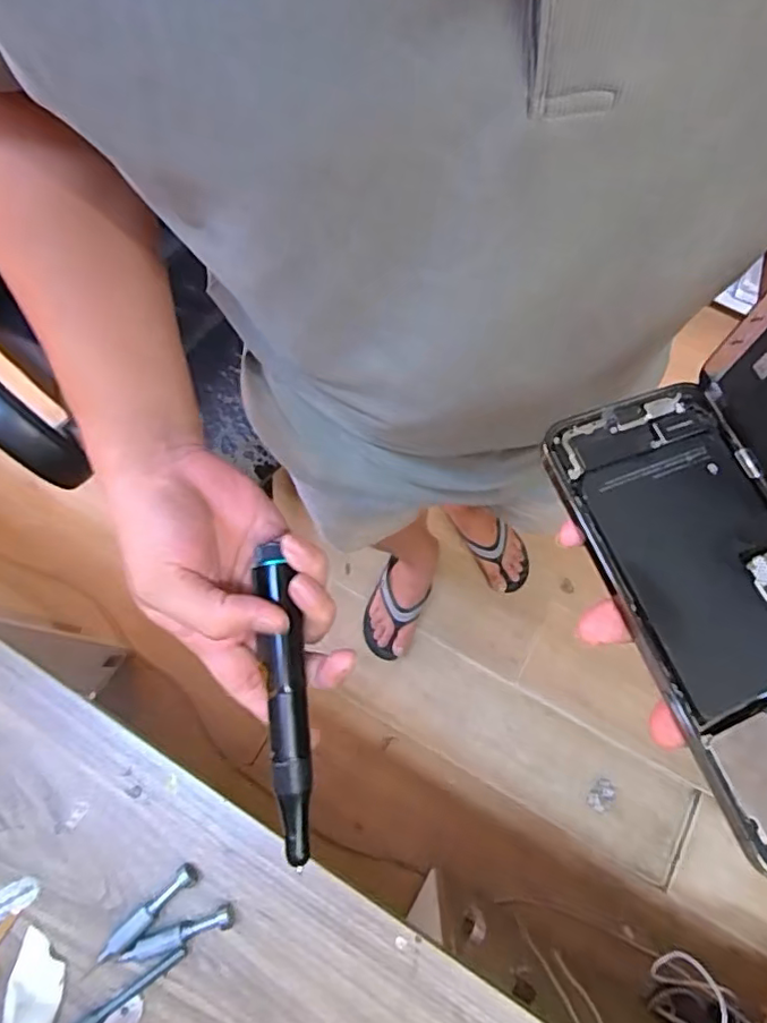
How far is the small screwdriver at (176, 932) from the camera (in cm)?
51.0
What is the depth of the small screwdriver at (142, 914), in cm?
51.3
